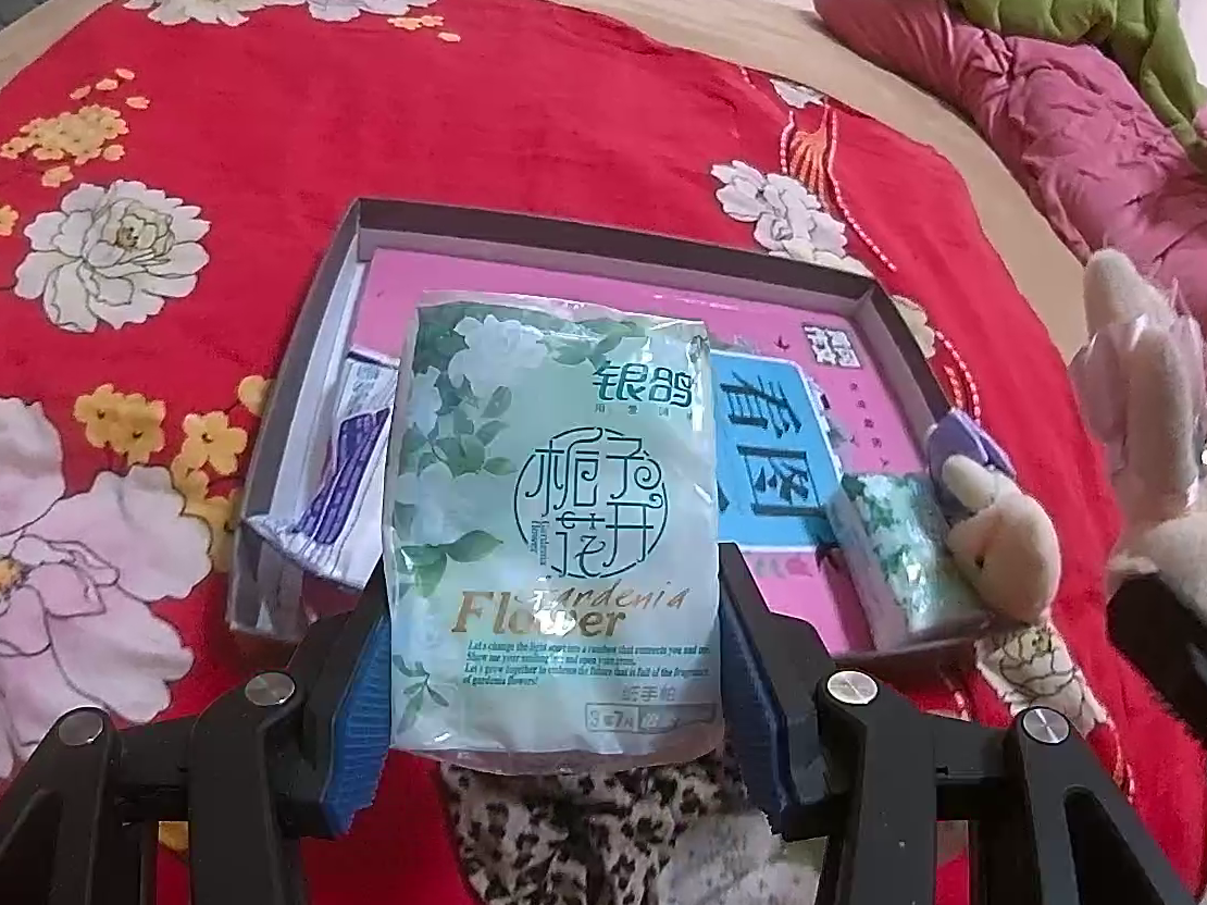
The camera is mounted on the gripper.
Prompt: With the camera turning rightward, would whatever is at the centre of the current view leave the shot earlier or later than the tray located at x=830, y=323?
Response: earlier

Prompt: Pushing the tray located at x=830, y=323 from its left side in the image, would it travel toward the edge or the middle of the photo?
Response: the edge

